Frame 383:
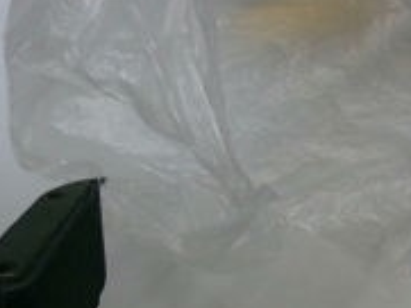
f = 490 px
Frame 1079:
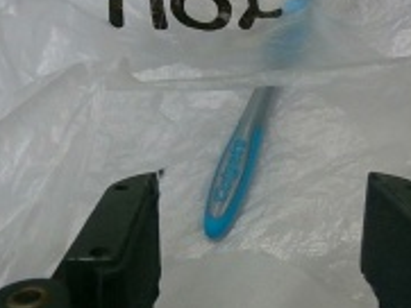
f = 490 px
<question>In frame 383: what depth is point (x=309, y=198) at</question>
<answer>Point (x=309, y=198) appears at a camera distance of 0.255 meters.</answer>
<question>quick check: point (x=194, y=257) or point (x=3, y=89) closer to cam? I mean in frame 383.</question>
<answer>Between point (x=194, y=257) and point (x=3, y=89), the one that comes first in depth is point (x=194, y=257).</answer>
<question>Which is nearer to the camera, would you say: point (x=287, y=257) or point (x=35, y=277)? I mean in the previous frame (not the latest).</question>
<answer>Comparing how far point (x=287, y=257) and point (x=35, y=277) are from the camera, the nearer is point (x=35, y=277).</answer>
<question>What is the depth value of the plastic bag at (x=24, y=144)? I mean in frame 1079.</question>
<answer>The plastic bag at (x=24, y=144) is at a depth of 0.211 meters.</answer>
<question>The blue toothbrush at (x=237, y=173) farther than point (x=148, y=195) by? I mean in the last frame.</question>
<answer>Measured from the camera, the blue toothbrush at (x=237, y=173) sits behind point (x=148, y=195) by 0.095 meters.</answer>
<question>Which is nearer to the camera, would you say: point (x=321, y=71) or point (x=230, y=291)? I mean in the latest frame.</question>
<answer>From the camera's viewpoint, the closer of point (x=321, y=71) and point (x=230, y=291) is point (x=230, y=291).</answer>
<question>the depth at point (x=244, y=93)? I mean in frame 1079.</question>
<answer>The image puts point (x=244, y=93) at a depth of 0.213 meters.</answer>
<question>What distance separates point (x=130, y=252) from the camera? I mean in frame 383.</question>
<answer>Point (x=130, y=252) has a depth from the camera of 0.242 meters.</answer>
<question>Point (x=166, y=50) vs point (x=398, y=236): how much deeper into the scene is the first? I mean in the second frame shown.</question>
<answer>Measured from the camera, point (x=166, y=50) sits behind point (x=398, y=236) by 0.144 meters.</answer>
